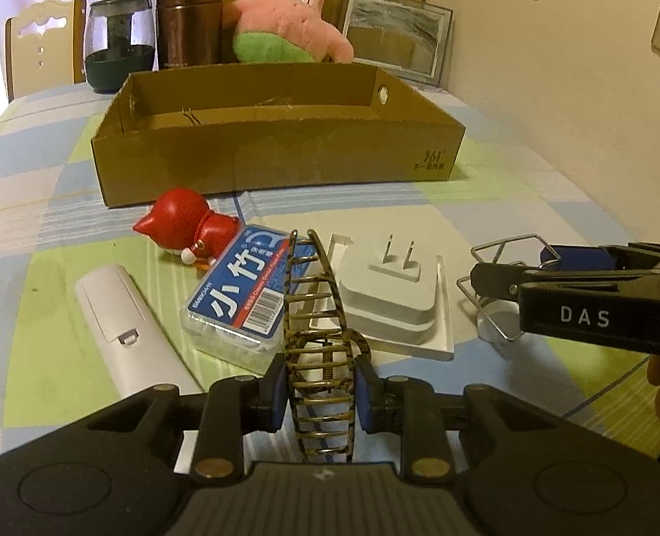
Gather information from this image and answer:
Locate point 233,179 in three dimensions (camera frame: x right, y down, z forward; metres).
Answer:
(-0.079, -0.073, 0.292)

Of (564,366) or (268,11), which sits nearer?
(564,366)

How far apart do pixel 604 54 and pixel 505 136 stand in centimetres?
22.5

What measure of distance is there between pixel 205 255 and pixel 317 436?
0.464ft

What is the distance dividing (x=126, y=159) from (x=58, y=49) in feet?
3.590

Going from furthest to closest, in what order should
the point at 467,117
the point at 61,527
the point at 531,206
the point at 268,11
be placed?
the point at 467,117, the point at 268,11, the point at 531,206, the point at 61,527

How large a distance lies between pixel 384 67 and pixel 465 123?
21.6cm

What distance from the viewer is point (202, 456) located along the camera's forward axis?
0.062 meters

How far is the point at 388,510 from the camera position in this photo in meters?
0.049

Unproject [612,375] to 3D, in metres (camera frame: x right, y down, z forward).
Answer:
(0.213, 0.080, 0.209)

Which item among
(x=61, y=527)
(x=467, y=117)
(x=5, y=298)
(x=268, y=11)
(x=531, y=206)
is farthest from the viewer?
(x=467, y=117)

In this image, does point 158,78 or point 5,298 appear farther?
point 158,78

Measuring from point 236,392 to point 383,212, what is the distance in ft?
0.799

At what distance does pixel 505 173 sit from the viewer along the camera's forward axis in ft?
1.375

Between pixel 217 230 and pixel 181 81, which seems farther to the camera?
pixel 181 81

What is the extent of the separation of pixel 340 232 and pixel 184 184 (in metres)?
0.132

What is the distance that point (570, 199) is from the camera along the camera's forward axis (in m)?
0.408

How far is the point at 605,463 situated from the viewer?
1.95 inches

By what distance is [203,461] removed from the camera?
6.1 cm

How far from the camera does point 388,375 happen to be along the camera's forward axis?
0.197 meters

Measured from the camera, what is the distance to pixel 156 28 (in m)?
0.457

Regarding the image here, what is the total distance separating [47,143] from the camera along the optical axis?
339 millimetres

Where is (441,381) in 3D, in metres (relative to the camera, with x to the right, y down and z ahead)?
(0.064, 0.064, 0.198)
